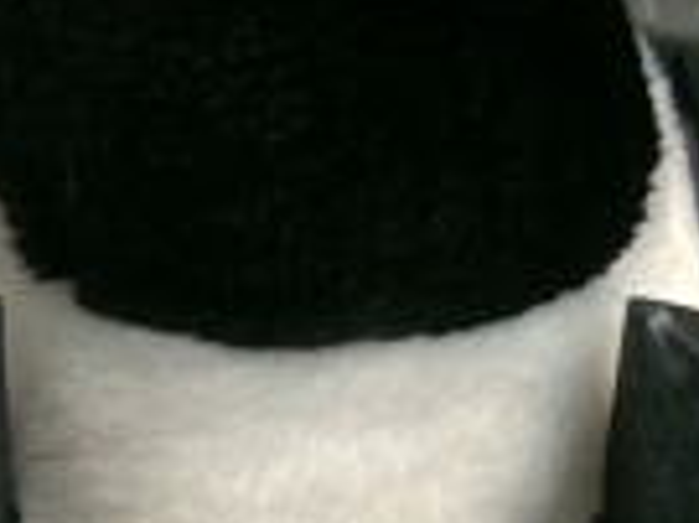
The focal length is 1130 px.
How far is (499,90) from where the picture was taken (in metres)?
0.11

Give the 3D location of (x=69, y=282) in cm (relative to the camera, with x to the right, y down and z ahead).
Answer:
(-2.7, 0.2, 10.4)

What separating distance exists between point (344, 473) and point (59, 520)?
0.03 metres

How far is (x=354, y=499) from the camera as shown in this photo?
0.385ft

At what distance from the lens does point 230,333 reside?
0.358ft

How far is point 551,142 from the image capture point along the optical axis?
112 millimetres

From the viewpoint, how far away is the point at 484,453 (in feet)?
0.38

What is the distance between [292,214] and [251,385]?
21 mm

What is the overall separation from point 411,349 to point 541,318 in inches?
0.52

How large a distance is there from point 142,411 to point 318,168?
3.2 centimetres

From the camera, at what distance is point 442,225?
0.11 meters

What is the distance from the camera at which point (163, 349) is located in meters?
0.11

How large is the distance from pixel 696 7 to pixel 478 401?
1.65 meters

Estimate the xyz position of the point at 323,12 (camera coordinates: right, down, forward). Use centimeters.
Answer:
(-0.3, -2.2, 9.9)

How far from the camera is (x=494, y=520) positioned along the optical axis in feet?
0.37

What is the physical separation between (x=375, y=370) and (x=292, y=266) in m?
0.02

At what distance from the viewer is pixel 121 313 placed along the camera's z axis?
0.11 meters

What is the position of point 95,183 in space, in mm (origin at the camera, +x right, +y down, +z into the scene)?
(-23, -7, 99)
